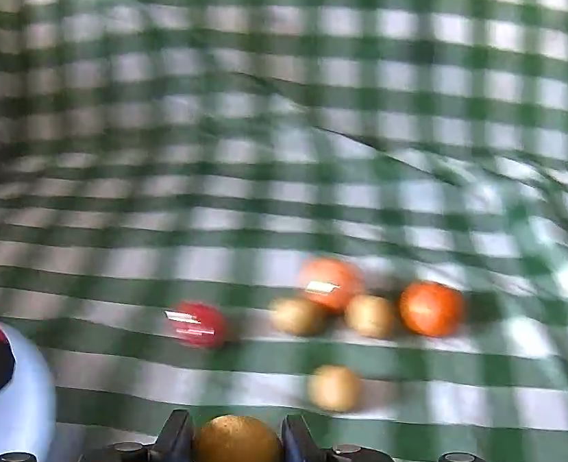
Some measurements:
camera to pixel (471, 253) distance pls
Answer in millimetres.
About 401 mm
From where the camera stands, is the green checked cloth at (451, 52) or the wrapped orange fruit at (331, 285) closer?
The wrapped orange fruit
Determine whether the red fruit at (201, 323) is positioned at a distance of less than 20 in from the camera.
Yep
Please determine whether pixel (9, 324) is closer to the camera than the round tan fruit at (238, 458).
Nope
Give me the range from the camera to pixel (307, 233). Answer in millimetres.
About 411 mm
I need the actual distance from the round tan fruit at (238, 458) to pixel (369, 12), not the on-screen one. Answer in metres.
About 0.496 m
